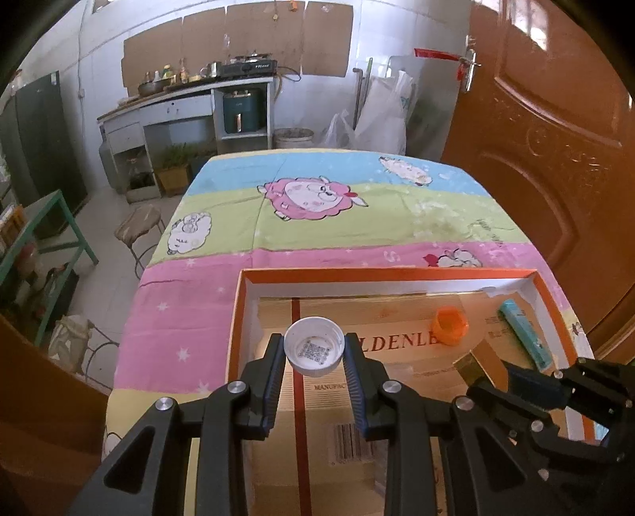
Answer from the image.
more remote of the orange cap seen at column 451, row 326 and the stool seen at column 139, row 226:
The stool
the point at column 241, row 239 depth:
23.3 centimeters
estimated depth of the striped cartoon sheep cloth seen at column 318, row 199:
28.8 centimeters
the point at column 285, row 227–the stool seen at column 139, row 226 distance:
93.0 centimeters
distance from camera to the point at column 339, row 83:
135.2 centimeters
